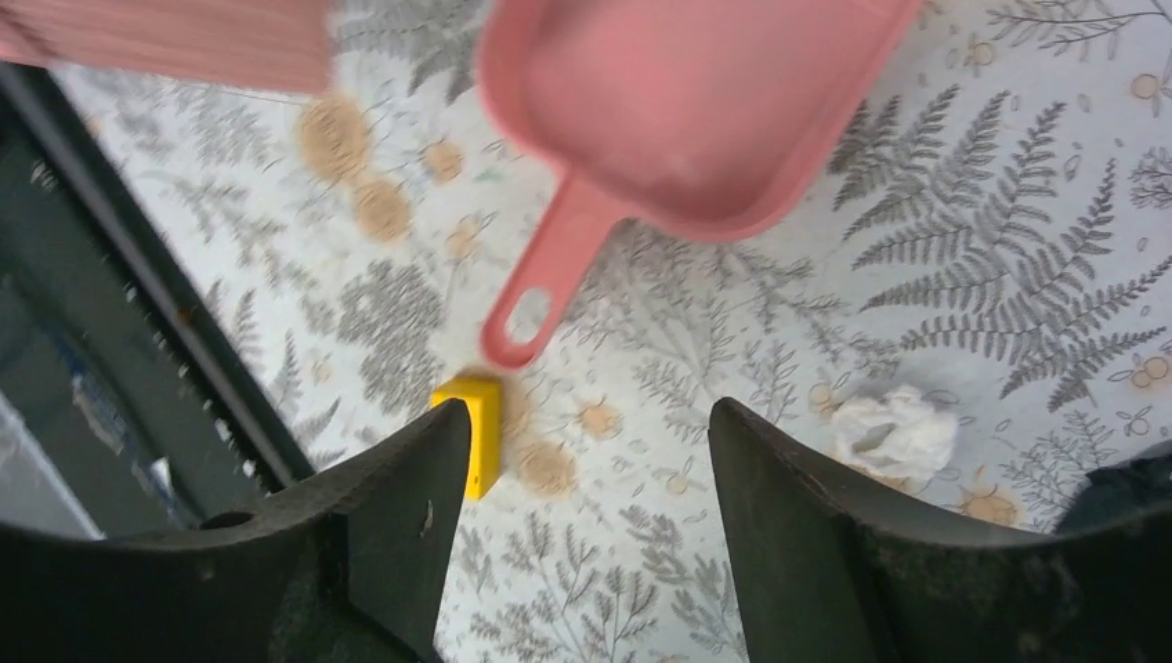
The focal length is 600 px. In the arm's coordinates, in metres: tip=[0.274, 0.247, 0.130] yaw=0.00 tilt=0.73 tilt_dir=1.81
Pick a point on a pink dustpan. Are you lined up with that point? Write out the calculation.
Pink dustpan: at (682, 100)
Spot straight below the gripper: (649, 333)
Error right in the image ≈ 0.013 m
Error up in the image ≈ 0.099 m
Image right, in the arm's axes = (cos(yaw), sin(yaw)) = (cos(0.00), sin(0.00)) = (1.000, 0.000)
Image up, in the arm's axes = (-sin(yaw), cos(yaw)) = (0.000, 1.000)
Move = error right * image right + error up * image up = 0.013 * (1.000, 0.000) + 0.099 * (0.000, 1.000) = (0.013, 0.099) m
New position = tip + move = (0.274, 0.247) + (0.013, 0.099) = (0.287, 0.346) m
Length of the move = sqrt(0.013^2 + 0.099^2) = 0.100 m
Lined up (within 0.02 m)? 0.100 >= 0.02, so no
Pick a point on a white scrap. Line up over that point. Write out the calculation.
White scrap: at (910, 455)
Spot straight below the gripper: (649, 333)
Error right in the image ≈ 0.110 m
Error up in the image ≈ -0.047 m
Image right, in the arm's axes = (cos(yaw), sin(yaw)) = (cos(0.00), sin(0.00)) = (1.000, 0.000)
Image up, in the arm's axes = (-sin(yaw), cos(yaw)) = (0.000, 1.000)
Move = error right * image right + error up * image up = 0.110 * (1.000, 0.000) + (-0.047) * (0.000, 1.000) = (0.110, -0.047) m
New position = tip + move = (0.274, 0.247) + (0.110, -0.047) = (0.384, 0.200) m
Length of the move = sqrt(0.110^2 + (-0.047)^2) = 0.120 m
Lined up before moving (within 0.02 m)? 0.120 >= 0.02, so no
